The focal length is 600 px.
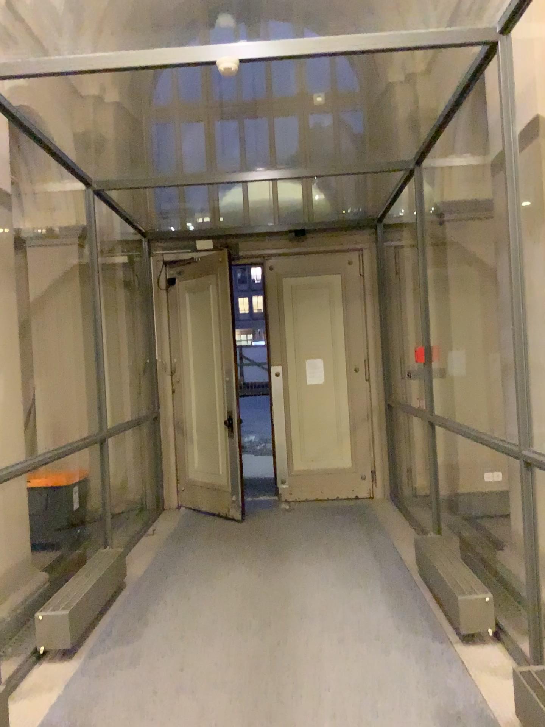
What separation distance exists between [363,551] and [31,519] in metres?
2.67

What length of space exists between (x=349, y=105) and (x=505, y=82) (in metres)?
1.12

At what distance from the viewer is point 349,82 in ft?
11.8

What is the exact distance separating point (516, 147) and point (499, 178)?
0.20m

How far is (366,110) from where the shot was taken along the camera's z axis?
4.01m

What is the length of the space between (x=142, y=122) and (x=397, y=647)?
359 centimetres

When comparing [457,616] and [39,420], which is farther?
[39,420]

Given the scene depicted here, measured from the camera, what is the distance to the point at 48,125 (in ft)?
12.6

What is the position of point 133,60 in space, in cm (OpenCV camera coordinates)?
(-69, -149, 304)

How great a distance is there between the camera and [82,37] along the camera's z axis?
298cm

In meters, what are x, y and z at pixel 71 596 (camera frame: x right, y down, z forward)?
(-1.21, 1.46, 3.65)

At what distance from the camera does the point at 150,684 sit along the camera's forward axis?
3.05 metres

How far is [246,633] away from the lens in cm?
356

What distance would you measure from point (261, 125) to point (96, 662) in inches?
139

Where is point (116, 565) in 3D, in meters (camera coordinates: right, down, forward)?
(-1.09, 1.47, 4.24)

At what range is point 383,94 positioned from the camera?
3.77m

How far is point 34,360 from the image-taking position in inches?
179

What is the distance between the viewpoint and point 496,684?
2.86 m

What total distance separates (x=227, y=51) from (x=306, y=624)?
10.6 ft
